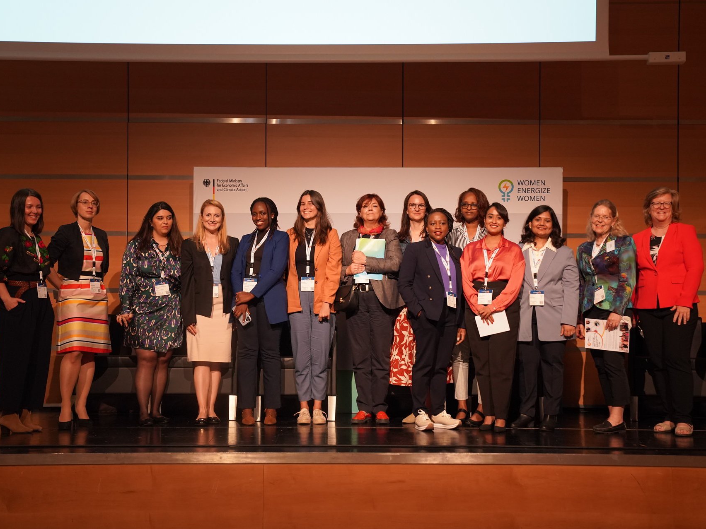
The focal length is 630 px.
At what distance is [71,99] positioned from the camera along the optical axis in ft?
18.3

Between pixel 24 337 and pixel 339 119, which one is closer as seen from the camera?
pixel 24 337

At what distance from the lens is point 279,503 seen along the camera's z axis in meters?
3.23

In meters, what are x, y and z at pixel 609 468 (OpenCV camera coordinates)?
(1.31, 1.05, 3.24)

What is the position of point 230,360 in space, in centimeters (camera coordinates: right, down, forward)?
(-84, 66, 435)

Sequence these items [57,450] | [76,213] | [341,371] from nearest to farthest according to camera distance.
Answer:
1. [57,450]
2. [76,213]
3. [341,371]

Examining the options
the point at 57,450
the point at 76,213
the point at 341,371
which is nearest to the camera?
the point at 57,450

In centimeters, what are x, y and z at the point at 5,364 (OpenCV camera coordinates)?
(-212, 61, 387)

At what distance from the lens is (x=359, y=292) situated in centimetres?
428

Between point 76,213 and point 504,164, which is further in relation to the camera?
point 504,164

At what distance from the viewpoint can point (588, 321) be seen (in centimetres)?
405

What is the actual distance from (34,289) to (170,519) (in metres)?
1.75

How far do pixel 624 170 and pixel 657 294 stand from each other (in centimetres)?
196

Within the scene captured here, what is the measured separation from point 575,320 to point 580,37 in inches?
89.2

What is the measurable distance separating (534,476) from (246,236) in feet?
7.85

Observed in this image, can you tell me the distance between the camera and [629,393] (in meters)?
4.16

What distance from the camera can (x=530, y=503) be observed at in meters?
3.22

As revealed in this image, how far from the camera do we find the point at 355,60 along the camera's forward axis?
192 inches

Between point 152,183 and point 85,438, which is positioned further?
point 152,183

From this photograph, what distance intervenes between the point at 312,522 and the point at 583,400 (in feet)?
9.93

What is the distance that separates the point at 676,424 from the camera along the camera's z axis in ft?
13.1

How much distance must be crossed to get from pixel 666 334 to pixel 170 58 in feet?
13.2

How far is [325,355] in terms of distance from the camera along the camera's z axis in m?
4.27
